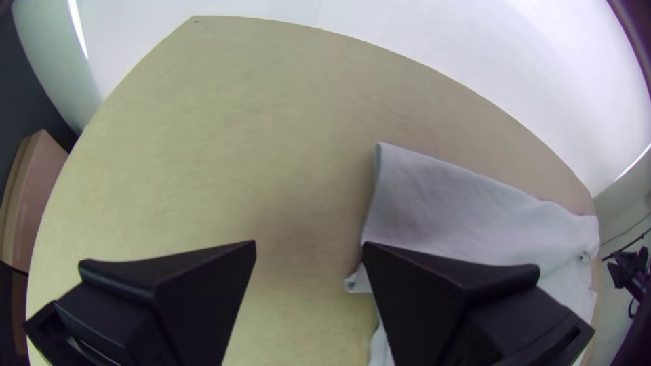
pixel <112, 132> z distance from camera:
0.16 meters.
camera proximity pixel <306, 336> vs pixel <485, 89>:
Pixel <306, 336>.
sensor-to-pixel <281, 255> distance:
0.15 meters.
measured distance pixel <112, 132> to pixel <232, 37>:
0.19 meters.
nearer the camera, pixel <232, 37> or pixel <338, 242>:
Pixel <338, 242>.
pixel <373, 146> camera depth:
0.20 meters.
